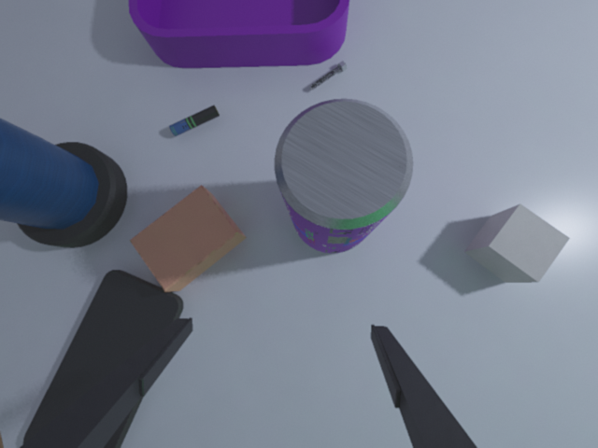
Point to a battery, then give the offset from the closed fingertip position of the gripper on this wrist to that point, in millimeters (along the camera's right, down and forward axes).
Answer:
(194, 120), offset (-84, -129, 162)

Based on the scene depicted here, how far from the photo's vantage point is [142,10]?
282 mm

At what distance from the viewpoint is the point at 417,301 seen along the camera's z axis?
0.253 meters

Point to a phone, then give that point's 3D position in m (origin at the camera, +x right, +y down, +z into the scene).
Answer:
(107, 343), at (-0.149, 0.094, 0.252)

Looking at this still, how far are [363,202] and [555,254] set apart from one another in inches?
6.41

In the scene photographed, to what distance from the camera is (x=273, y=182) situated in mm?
278

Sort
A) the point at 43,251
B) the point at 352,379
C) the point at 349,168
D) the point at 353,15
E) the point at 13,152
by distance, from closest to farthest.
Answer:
the point at 349,168 → the point at 13,152 → the point at 352,379 → the point at 43,251 → the point at 353,15

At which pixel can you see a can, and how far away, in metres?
(342,172), 0.149 metres

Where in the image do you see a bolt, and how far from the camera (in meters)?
(328, 76), 0.288 meters

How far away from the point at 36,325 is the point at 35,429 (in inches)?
3.05

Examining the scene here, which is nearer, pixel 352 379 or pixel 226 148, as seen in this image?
pixel 352 379

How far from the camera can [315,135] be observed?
0.502 ft

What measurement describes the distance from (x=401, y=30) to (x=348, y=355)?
29.0 centimetres

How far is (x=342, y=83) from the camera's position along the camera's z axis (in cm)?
29.2

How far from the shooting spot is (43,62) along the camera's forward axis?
0.314 meters

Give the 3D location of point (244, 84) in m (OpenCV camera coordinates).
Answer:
(-0.050, -0.129, 0.297)

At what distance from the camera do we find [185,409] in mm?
248

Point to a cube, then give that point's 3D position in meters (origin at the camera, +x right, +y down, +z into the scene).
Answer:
(517, 245), at (0.148, 0.015, 0.219)

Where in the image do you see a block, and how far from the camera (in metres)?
(187, 240), 0.243 metres

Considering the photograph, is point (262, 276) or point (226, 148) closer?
point (262, 276)

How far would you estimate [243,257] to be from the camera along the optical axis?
0.267 m

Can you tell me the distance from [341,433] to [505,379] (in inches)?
5.05

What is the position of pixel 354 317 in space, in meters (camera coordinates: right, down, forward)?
(0.044, 0.074, 0.253)
